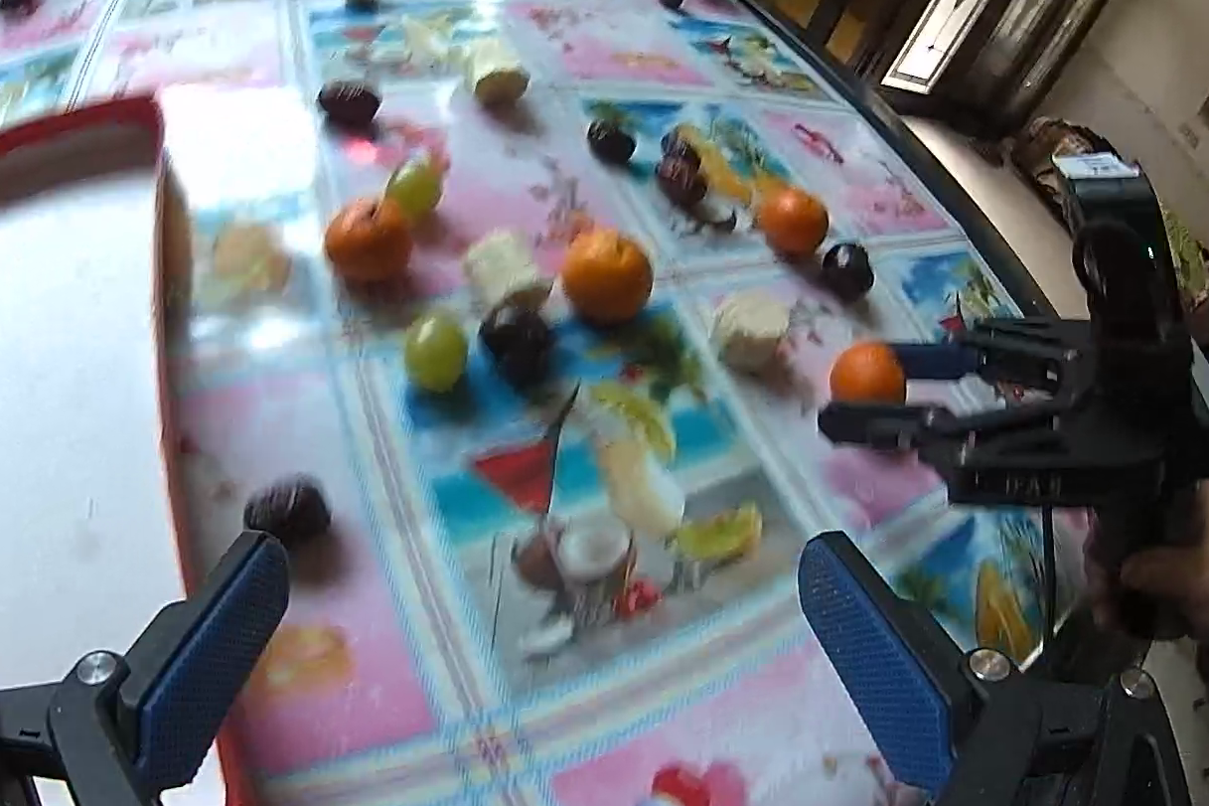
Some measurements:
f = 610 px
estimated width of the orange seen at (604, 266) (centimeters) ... 3.4
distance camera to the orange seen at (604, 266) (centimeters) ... 22.5
